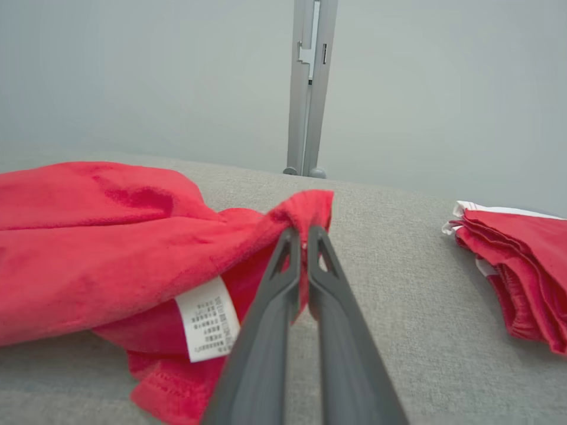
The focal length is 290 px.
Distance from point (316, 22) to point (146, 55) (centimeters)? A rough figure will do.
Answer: 36
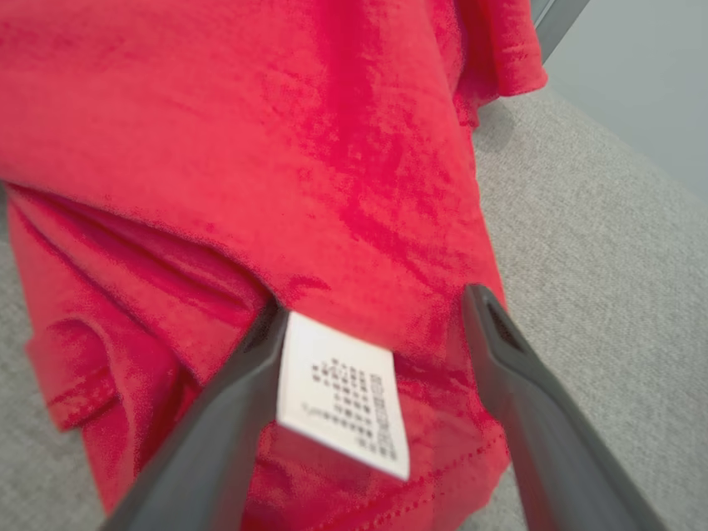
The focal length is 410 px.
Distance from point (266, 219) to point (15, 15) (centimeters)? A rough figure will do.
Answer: 9
